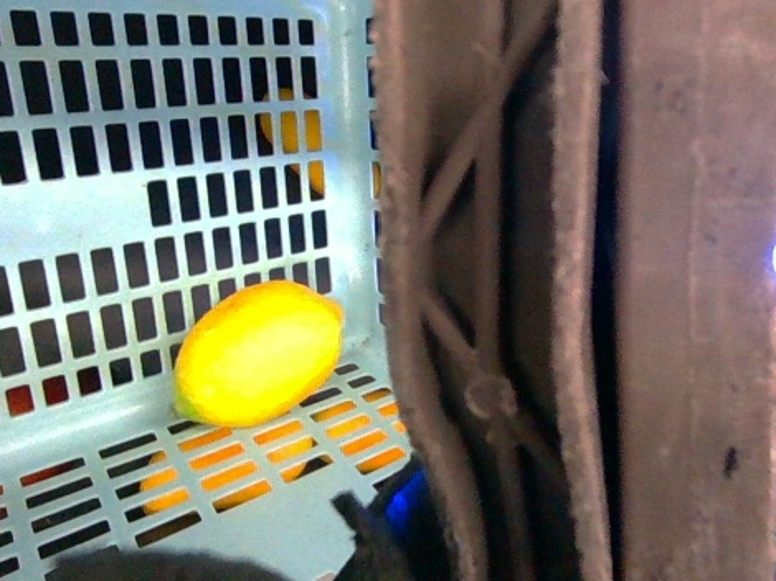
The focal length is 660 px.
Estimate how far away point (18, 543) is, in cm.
24.5
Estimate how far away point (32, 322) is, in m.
0.28
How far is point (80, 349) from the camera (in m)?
0.30
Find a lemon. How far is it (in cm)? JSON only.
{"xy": [261, 352], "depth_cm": 30.1}
